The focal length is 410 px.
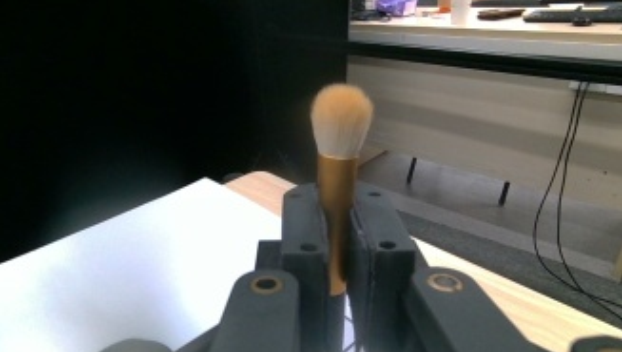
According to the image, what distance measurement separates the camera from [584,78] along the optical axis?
0.86 metres

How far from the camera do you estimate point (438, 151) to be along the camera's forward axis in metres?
1.61

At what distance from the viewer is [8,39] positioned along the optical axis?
102.3cm

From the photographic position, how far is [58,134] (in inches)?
44.90

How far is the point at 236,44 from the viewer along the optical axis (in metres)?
1.55

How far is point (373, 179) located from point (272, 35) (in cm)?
90.4

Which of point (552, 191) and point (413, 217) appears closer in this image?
point (552, 191)

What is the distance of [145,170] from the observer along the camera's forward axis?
1.38 m

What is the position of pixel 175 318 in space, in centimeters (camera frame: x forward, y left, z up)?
(37.7, 12.7, -13.4)

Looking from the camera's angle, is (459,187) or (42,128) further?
(459,187)

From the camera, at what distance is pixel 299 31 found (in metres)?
1.42

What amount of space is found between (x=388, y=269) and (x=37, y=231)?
134.0 centimetres

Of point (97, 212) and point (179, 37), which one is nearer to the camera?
point (97, 212)

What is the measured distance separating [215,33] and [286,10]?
10.95 inches

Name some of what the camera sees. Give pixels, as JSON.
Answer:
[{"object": "brush", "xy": [339, 156]}]

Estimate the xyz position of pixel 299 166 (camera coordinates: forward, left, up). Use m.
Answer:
(1.636, 0.046, 0.036)

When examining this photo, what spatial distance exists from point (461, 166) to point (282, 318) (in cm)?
161.3

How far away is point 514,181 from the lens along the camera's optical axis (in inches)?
56.83
